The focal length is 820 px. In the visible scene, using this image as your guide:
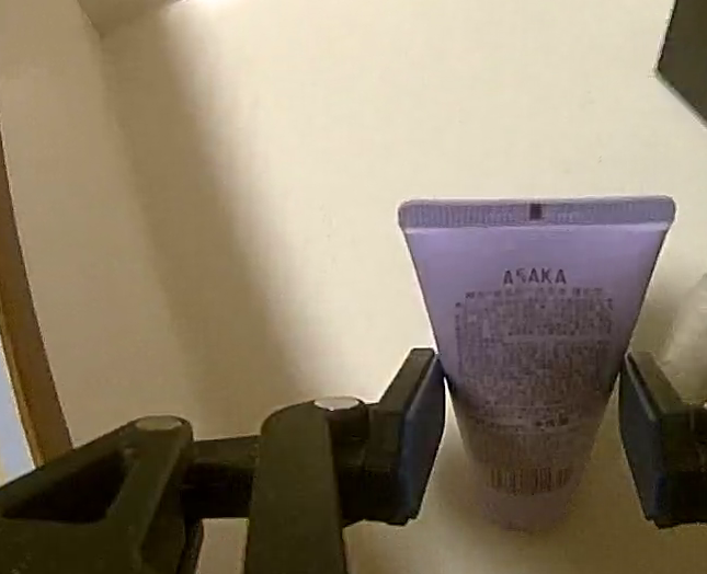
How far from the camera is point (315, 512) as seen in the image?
82mm

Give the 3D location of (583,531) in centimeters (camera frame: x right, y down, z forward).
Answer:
(6.0, 6.9, 21.1)

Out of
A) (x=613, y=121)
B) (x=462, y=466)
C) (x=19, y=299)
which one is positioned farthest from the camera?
(x=613, y=121)

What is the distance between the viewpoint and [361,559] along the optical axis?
0.220 metres

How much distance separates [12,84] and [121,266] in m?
0.057

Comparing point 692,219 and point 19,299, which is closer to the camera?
point 19,299

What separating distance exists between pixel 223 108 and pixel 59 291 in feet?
0.442

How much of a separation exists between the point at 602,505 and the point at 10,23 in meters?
0.198

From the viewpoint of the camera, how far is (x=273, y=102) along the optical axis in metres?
0.272

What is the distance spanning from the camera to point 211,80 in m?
0.279

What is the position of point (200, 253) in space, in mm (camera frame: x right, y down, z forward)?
(-49, -10, 257)

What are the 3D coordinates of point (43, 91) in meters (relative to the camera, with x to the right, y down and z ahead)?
(-0.081, -0.046, 0.195)

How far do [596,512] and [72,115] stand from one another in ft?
0.588

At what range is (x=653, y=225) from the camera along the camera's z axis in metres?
0.120

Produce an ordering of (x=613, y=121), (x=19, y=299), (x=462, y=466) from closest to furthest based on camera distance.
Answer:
(x=19, y=299)
(x=462, y=466)
(x=613, y=121)

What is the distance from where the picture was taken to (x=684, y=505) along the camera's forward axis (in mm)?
98

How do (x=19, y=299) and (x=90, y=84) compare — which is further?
(x=90, y=84)

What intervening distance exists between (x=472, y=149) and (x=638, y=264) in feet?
0.448

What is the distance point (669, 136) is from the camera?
246 mm

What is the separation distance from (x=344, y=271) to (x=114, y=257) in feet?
0.240

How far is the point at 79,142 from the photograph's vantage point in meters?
0.212

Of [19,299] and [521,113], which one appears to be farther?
[521,113]

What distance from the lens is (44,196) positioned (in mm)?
169
